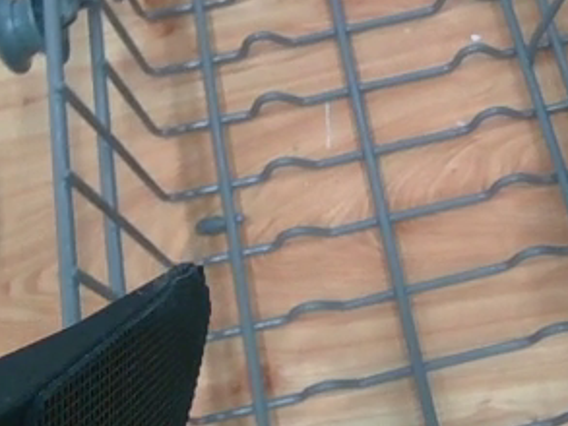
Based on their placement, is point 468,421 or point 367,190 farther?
point 367,190

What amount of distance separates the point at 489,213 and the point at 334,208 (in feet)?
0.196

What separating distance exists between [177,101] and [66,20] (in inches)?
3.17

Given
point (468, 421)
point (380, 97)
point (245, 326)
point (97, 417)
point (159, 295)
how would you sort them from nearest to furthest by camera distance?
point (97, 417), point (159, 295), point (468, 421), point (245, 326), point (380, 97)

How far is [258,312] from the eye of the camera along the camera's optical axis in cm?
31.9

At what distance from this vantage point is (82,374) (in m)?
0.101

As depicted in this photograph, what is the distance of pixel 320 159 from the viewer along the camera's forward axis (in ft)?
1.078

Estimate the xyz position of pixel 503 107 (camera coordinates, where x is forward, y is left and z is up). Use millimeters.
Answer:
(316, -85, 41)

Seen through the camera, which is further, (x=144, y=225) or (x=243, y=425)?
(x=144, y=225)

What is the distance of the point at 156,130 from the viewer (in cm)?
34.3

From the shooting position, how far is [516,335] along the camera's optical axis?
0.295 m

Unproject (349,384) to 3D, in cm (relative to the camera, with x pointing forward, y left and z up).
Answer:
(29.9, -2.4, -6.1)

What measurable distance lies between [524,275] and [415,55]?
0.103 meters

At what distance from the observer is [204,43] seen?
1.163 ft

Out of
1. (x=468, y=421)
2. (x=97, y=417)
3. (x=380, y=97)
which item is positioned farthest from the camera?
(x=380, y=97)

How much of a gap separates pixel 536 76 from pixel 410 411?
13.7cm

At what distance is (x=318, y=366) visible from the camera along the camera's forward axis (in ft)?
1.007

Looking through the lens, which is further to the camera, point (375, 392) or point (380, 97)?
point (380, 97)

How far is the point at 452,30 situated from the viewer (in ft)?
1.121

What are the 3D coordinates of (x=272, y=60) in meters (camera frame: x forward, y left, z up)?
(0.355, 0.004, 0.064)

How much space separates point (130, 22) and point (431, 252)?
0.168 metres

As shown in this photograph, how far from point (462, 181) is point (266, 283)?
0.084 metres

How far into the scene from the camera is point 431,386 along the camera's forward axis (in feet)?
0.970
